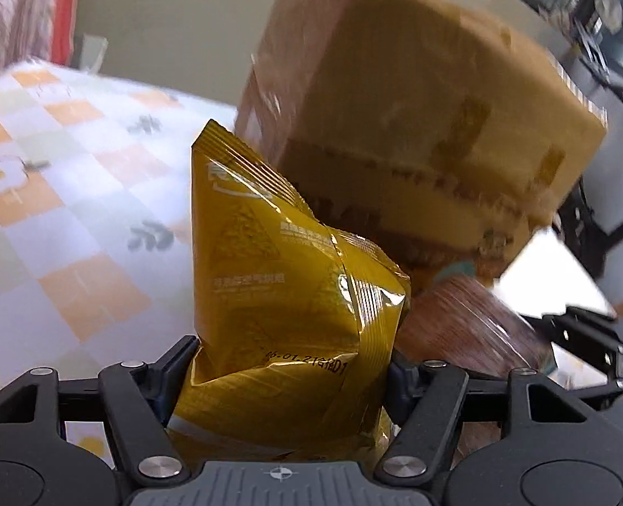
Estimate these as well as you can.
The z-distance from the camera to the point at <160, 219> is 29.7 cm.
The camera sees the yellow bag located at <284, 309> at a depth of 10.6 cm.
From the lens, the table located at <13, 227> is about 22.9 cm away.
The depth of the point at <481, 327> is 22.5 cm.
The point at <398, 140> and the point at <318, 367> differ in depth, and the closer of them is the point at <318, 367>.
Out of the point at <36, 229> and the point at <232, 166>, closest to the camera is the point at <232, 166>.
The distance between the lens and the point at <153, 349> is 21.8 cm.
